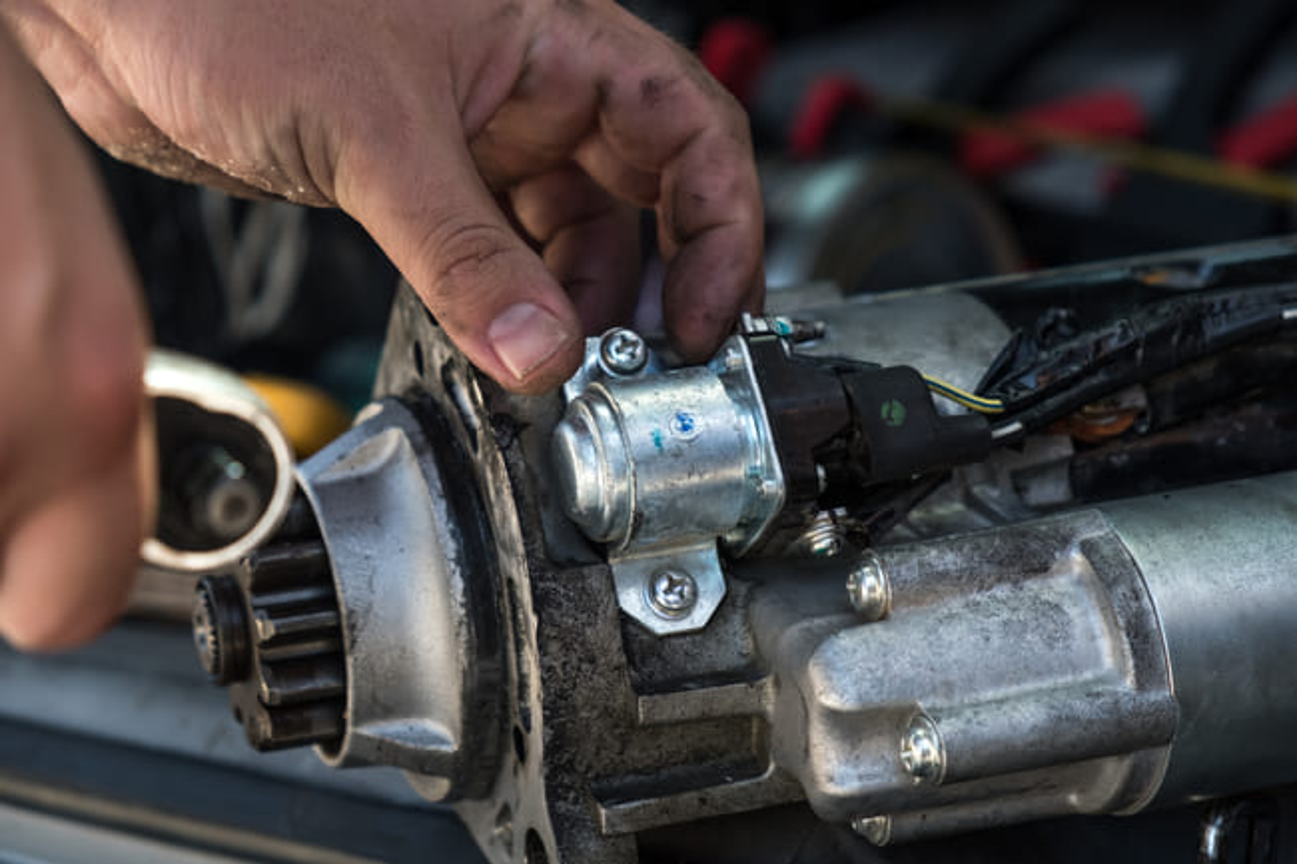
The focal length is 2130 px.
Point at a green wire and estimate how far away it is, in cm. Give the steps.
Location: (964, 396)
Edges: (924, 382), (1002, 412)
Size in pixels = √((1002 - 924)² + (412 - 382)²) = 84 px
Actual size ≈ 2.0 cm
Depth = focal length · actual size / size in pixels = 2130 · 2.0 / 84 = 50.7 cm
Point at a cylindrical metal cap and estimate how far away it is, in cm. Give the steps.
Location: (593, 469)
Edges: (581, 396), (607, 541)
Size in pixels = √((607 - 581)² + (541 - 396)²) = 147 px
Actual size ≈ 3.4 cm
Depth = focal length · actual size / size in pixels = 2130 · 3.4 / 147 = 49.3 cm
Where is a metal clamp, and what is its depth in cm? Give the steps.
Location: (665, 473)
Edges: (633, 334), (689, 629)
Size in pixels = √((689 - 633)² + (629 - 334)²) = 300 px
Actual size ≈ 7.0 cm
Depth = focal length · actual size / size in pixels = 2130 · 7.0 / 300 = 49.7 cm
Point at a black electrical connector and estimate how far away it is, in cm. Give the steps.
Location: (855, 426)
Edges: (765, 400), (984, 457)
Size in pixels = √((984 - 765)² + (457 - 400)²) = 226 px
Actual size ≈ 5.4 cm
Depth = focal length · actual size / size in pixels = 2130 · 5.4 / 226 = 50.9 cm
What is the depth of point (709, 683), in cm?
49.7
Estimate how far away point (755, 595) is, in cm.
50.9
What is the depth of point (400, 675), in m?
0.526
